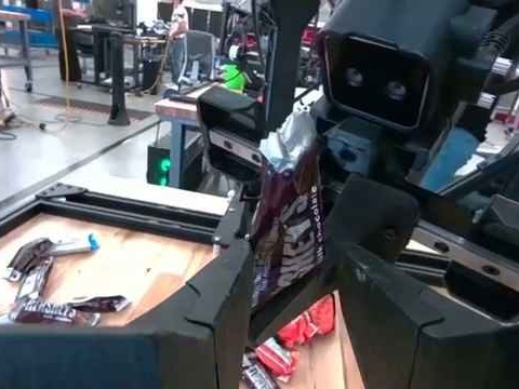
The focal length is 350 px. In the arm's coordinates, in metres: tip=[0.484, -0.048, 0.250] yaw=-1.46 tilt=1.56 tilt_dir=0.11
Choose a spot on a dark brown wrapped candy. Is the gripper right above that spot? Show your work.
Dark brown wrapped candy: at (287, 233)
Where the gripper would land: below the picture
Error right in the picture ≈ -0.004 m
Error up in the picture ≈ 0.007 m
Picture right, in the arm's axes = (cos(yaw), sin(yaw)) = (cos(-1.46), sin(-1.46)) = (0.111, -0.994)
Picture up, in the arm's axes = (-sin(yaw), cos(yaw)) = (0.994, 0.111)
Move = error right × picture right + error up × picture up = -0.004 × (0.111, -0.994) + 0.007 × (0.994, 0.111) = (0.007, 0.005) m
Goal = tip + move = (0.484, -0.048) + (0.007, 0.005) = (0.491, -0.043) m
Distance to move = √(0.007² + 0.005²) = 0.009 m
Lined up (within 0.02 m)? 0.009 < 0.02, so yes
